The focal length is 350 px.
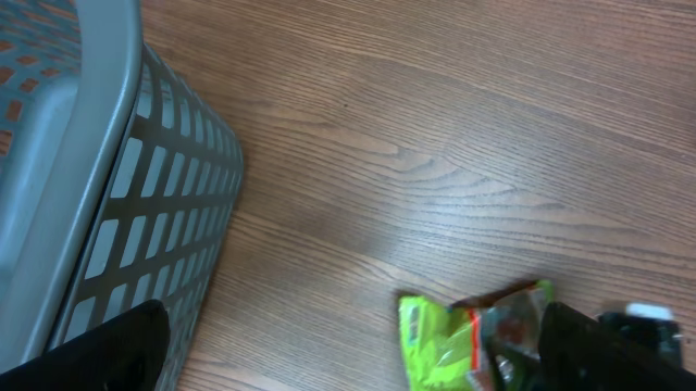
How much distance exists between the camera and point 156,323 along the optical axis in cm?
8.9

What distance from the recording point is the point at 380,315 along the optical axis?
382 millimetres

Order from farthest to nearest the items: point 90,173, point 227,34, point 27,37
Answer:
point 227,34 > point 27,37 > point 90,173

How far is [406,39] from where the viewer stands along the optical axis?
38.8cm

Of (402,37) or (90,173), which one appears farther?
(402,37)

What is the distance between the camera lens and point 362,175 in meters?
0.386

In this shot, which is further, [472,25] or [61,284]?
[472,25]

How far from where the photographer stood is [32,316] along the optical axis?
0.106m

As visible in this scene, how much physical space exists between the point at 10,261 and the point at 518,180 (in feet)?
1.778

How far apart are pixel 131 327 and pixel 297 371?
0.346 metres

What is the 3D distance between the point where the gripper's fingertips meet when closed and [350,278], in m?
0.294

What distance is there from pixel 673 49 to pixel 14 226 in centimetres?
72.0

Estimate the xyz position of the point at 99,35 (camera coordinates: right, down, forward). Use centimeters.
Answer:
(-7.6, -4.9, 10.6)

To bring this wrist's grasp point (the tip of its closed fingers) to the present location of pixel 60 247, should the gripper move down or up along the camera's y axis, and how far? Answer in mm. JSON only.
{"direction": "up", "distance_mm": 19}

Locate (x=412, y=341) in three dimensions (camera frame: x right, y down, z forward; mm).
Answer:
(63, 146, 355)

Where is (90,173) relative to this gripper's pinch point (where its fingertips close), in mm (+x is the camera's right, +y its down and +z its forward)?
(-77, -41, 10)

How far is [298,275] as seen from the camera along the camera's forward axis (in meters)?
0.386

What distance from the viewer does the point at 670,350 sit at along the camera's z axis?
25.2 cm

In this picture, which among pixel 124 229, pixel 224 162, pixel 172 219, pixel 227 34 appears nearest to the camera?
pixel 124 229

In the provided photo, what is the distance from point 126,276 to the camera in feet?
0.584

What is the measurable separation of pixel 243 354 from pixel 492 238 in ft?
0.984

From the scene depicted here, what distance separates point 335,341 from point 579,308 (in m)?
0.263

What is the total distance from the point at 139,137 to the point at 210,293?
0.281 meters

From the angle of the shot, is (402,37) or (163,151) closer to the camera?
(163,151)

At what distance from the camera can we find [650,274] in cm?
37.2

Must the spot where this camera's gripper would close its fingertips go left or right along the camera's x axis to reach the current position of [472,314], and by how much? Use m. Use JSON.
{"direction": "right", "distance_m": 0.124}

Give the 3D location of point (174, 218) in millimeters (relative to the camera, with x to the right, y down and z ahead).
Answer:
(-108, 13, 216)
